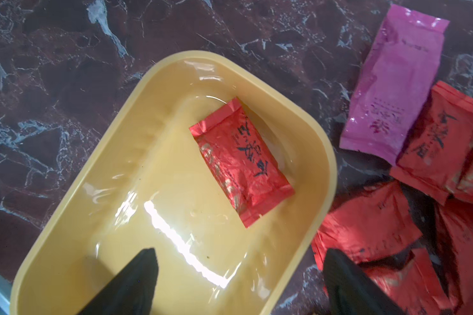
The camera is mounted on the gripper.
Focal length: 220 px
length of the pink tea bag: 5 inches
